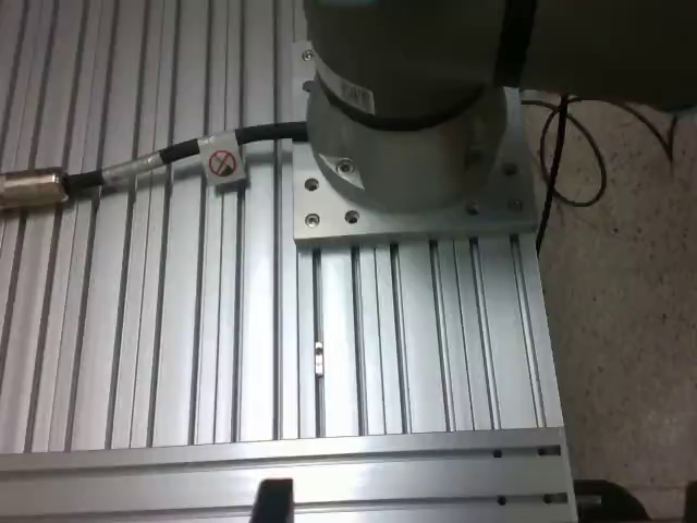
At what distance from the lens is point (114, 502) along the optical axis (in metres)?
0.454

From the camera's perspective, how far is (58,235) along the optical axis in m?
0.539

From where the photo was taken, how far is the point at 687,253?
1.302 metres

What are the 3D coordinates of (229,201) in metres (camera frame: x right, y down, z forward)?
(-0.095, -0.050, 0.535)

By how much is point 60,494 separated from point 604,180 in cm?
121.3

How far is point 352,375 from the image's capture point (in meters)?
0.472

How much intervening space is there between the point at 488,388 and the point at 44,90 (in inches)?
18.15

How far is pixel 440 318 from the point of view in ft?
1.586

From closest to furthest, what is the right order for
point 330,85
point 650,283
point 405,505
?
point 330,85
point 405,505
point 650,283

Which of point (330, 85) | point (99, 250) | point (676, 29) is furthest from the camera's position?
point (99, 250)

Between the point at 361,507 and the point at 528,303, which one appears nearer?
the point at 361,507

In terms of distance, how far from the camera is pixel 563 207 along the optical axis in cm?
136.1

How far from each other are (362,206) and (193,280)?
0.142 m

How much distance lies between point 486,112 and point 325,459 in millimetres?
254

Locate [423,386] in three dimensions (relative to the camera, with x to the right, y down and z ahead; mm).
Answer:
(53, 86, 465)

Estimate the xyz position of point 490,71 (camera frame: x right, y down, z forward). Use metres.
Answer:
(0.068, -0.091, 0.317)

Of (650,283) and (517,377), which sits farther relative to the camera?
(650,283)

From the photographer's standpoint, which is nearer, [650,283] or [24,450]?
[24,450]

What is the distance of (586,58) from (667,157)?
4.027ft

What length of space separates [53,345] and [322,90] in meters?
0.278

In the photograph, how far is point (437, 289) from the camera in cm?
49.2

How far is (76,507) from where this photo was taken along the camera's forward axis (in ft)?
1.492

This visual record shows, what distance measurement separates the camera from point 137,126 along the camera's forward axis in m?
0.578
